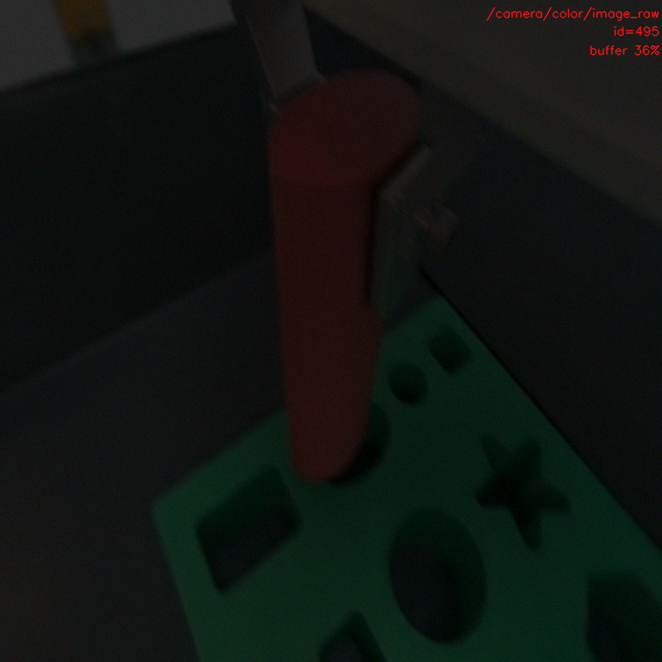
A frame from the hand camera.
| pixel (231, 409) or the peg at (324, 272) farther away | Pixel (231, 409) |
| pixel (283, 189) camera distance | 109 mm |
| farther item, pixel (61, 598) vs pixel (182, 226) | Pixel (182, 226) |
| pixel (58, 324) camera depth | 315 mm |
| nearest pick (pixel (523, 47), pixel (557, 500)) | Pixel (523, 47) |
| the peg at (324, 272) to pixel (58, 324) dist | 284 mm |
